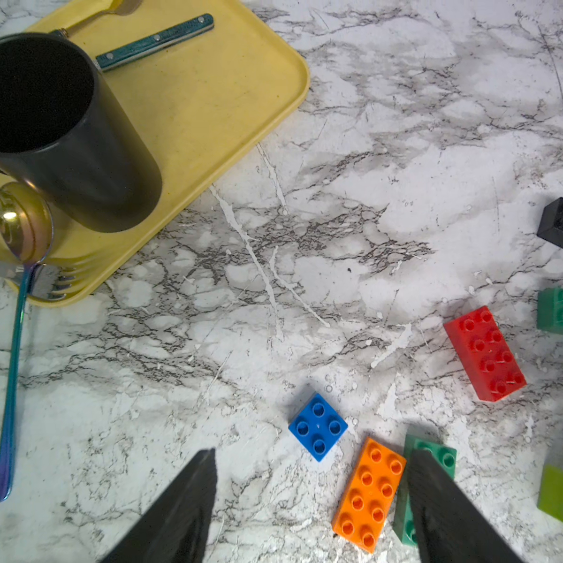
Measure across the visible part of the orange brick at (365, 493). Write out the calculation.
Real span ≈ 3.2 cm
Edges: (347, 486), (391, 504)
Span in pixels = √((391 − 347)² + (504 − 486)²) = 48 px
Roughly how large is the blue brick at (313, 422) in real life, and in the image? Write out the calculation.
Real span ≈ 3.1 cm
Edges: (301, 410), (334, 444)
Span in pixels = √((334 − 301)² + (444 − 410)²) = 47 px
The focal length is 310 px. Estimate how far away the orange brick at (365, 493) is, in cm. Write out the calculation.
Distance from the camera = focal length × real span / span in pixels = 310 × 3.2 / 48 = 20.7 cm
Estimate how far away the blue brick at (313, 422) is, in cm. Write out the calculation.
Distance from the camera = focal length × real span / span in pixels = 310 × 3.1 / 47 = 20.4 cm
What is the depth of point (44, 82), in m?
0.206
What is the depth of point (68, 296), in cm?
23.6
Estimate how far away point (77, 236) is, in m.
0.250
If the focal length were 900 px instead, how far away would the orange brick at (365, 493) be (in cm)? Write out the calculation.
Distance from the camera = focal length × real span / span in pixels = 900 × 3.2 / 48 = 60.0 cm
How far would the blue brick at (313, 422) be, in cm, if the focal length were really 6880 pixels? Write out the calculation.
Distance from the camera = focal length × real span / span in pixels = 6880 × 3.1 / 47 = 453.8 cm
